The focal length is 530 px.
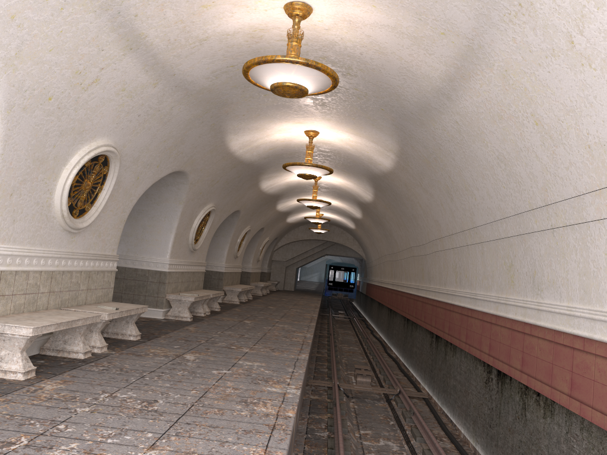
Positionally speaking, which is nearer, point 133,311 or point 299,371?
point 299,371

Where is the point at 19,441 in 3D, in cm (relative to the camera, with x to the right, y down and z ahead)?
(-184, 139, 341)

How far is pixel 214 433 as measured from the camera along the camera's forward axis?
397 centimetres

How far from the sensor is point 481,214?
730 cm

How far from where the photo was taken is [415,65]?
5918mm

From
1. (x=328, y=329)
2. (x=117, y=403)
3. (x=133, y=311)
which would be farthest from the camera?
(x=328, y=329)

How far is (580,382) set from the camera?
4.59 m

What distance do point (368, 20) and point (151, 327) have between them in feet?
21.4

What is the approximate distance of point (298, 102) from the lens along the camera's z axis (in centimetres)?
859

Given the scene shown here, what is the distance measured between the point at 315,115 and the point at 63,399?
20.7 feet

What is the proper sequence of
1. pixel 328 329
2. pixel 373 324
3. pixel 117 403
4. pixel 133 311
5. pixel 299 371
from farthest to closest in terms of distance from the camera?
pixel 373 324
pixel 328 329
pixel 133 311
pixel 299 371
pixel 117 403

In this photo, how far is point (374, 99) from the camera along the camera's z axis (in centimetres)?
760

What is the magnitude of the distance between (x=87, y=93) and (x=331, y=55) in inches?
115

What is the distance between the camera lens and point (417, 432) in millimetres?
7874

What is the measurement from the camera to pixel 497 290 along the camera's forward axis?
7003 millimetres

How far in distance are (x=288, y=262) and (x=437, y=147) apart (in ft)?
78.1

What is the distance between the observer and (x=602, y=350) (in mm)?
4289

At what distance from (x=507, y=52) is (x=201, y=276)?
423 inches

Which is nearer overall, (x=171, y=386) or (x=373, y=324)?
(x=171, y=386)

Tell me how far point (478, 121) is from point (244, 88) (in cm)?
345

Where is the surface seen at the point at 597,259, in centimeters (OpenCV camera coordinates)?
(247, 27, 442)

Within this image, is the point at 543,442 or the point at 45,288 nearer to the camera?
the point at 543,442

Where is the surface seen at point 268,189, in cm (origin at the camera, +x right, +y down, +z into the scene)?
(-106, -113, 1576)
